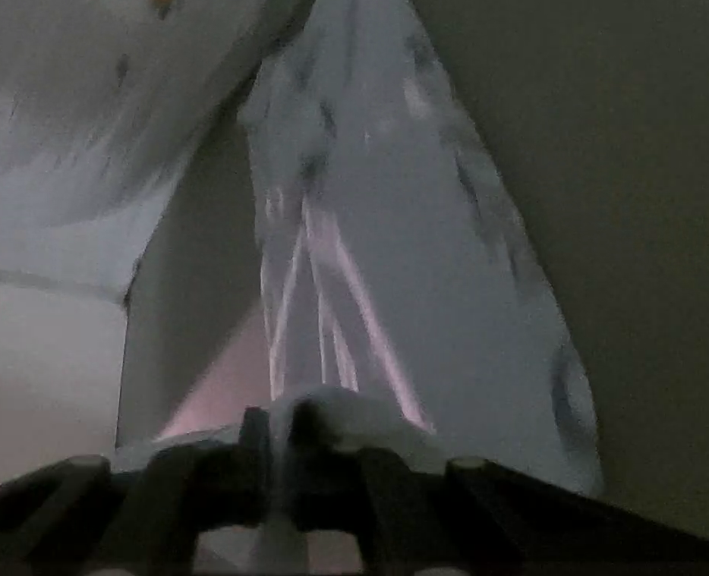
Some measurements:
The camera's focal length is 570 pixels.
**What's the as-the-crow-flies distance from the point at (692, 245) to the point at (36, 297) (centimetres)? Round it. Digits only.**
105

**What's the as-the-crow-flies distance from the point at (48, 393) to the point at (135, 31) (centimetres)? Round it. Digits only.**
68

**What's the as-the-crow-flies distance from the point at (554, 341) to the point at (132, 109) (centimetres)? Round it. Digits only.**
56

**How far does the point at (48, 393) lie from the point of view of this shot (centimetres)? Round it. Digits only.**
89

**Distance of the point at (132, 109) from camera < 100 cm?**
yes

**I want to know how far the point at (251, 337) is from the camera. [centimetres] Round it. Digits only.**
48

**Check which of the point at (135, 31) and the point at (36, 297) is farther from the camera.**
point at (36, 297)

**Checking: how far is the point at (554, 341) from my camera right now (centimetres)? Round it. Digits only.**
22

